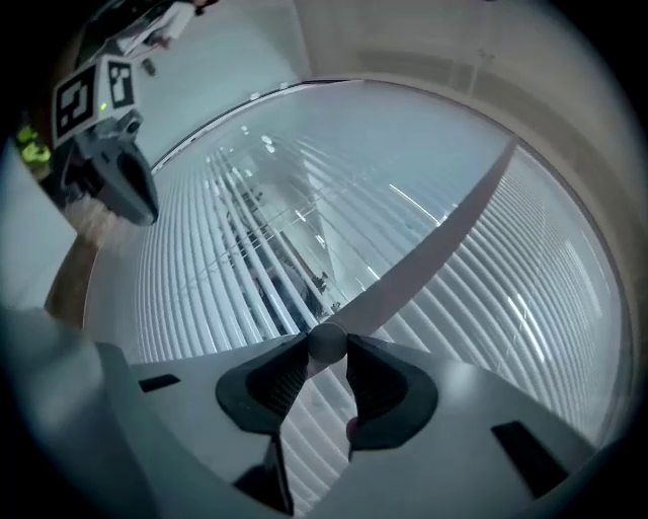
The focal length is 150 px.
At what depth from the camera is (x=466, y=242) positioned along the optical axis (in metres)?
0.13

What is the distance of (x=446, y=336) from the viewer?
0.353ft

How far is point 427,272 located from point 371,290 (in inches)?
2.24

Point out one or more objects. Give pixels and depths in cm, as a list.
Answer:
- small round knob (327, 343): 10.6 cm

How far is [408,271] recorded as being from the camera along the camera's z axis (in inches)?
5.05

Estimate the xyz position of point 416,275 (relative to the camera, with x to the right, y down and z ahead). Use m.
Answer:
(0.082, 0.015, 0.126)

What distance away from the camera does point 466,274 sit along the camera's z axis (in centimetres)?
12.4

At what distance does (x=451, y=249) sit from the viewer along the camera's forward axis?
0.428 ft

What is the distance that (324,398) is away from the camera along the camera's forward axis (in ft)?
0.33

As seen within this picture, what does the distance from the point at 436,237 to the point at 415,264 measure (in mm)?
43

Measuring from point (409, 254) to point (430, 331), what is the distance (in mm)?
73

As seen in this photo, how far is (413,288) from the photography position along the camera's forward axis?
121 millimetres

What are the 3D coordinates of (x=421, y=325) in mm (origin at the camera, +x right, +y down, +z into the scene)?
(85, 60, 115)

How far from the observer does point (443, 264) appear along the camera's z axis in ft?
0.41
